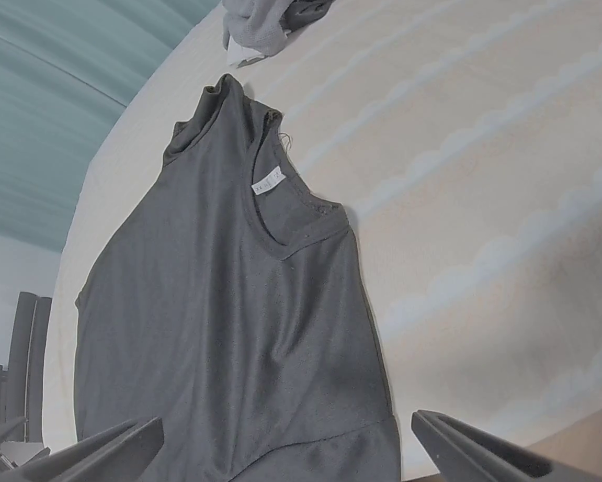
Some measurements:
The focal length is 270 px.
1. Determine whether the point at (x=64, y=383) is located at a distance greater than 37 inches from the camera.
No.
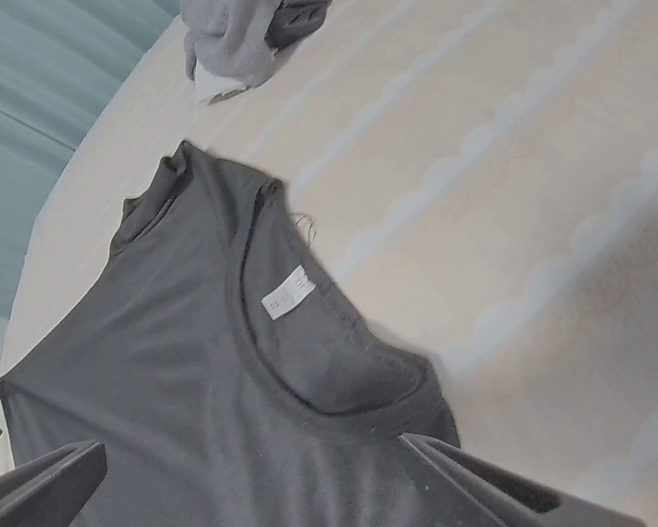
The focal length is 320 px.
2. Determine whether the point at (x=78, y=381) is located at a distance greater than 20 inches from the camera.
No.
